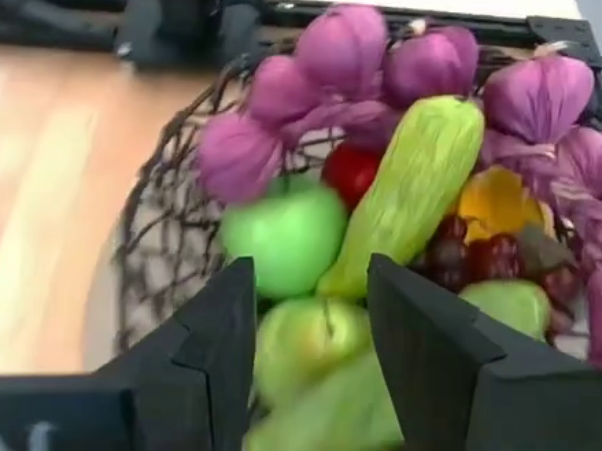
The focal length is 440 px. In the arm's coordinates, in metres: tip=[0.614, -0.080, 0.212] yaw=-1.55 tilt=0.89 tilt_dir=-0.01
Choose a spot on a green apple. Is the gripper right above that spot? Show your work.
Green apple: pixel (305, 346)
Spot straight below the gripper: (283, 375)
Error right in the picture ≈ 0.009 m
Error up in the picture ≈ 0.011 m
Picture right, in the arm's axes = (cos(yaw), sin(yaw)) = (cos(-1.55), sin(-1.55)) = (0.021, -1.000)
Picture up, in the arm's axes = (-sin(yaw), cos(yaw)) = (1.000, 0.021)
Move = error right × picture right + error up × picture up = 0.009 × (0.021, -1.000) + 0.011 × (1.000, 0.021) = (0.011, -0.009) m
Goal = tip + move = (0.614, -0.080) + (0.011, -0.009) = (0.625, -0.089) m
Distance to move = √(0.011² + (-0.009)²) = 0.014 m
Lined up (within 0.02 m)? 0.014 < 0.02, so yes
